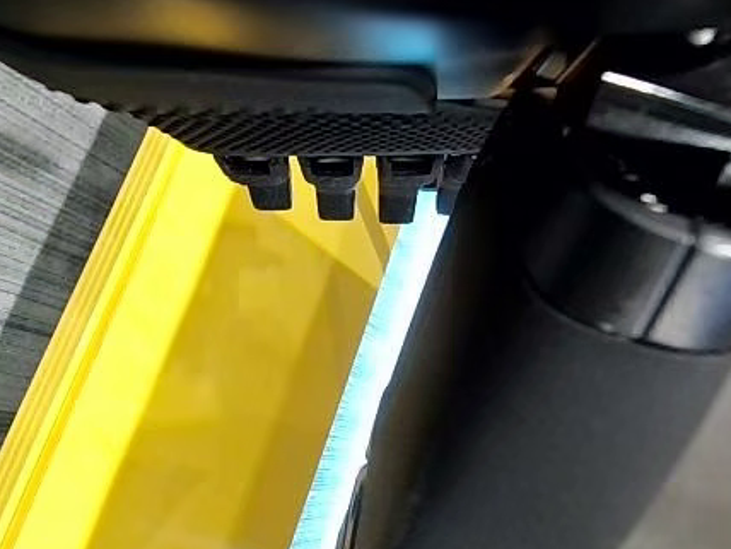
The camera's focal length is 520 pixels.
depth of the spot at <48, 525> That's 52.1 centimeters.
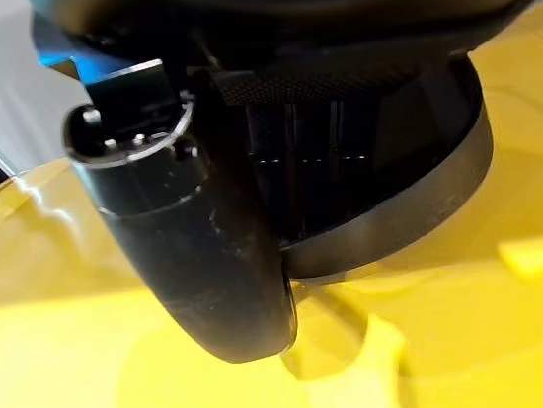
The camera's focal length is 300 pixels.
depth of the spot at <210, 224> That's 6.3 centimeters.
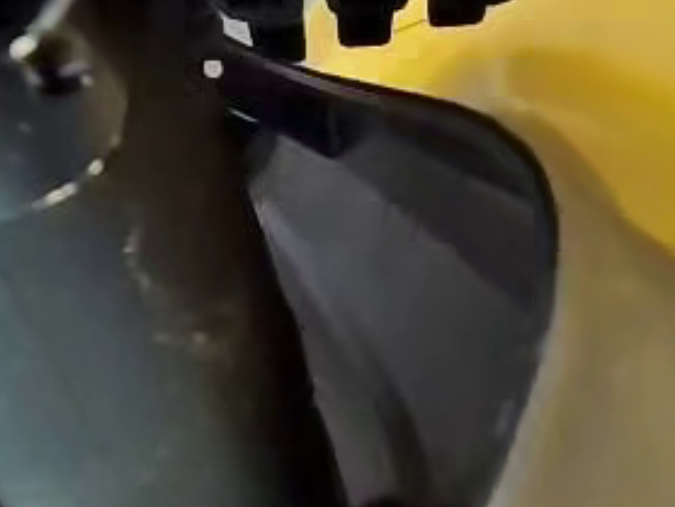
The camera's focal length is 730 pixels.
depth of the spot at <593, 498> That's 7.7 centimeters.
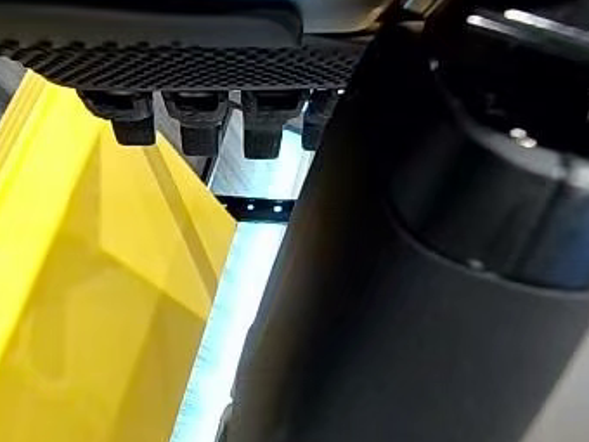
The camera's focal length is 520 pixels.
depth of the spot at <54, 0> That's 5.9 centimeters.
